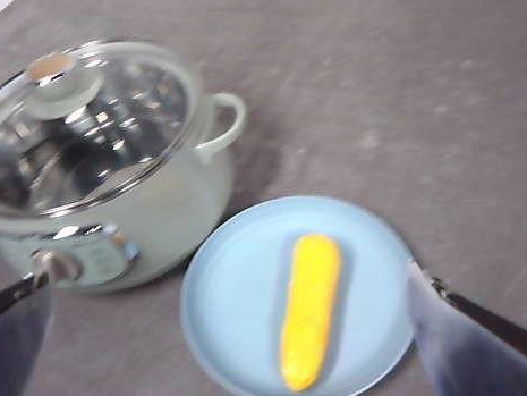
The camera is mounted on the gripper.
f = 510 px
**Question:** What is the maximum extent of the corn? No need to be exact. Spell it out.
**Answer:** one hundred twenty-nine millimetres

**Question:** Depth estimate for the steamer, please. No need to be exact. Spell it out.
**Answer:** four hundred twenty-one millimetres

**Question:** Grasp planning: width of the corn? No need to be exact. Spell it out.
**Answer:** thirty-seven millimetres

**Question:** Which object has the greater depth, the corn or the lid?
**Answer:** the lid

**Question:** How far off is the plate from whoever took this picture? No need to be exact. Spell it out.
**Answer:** four hundred fifty-three millimetres

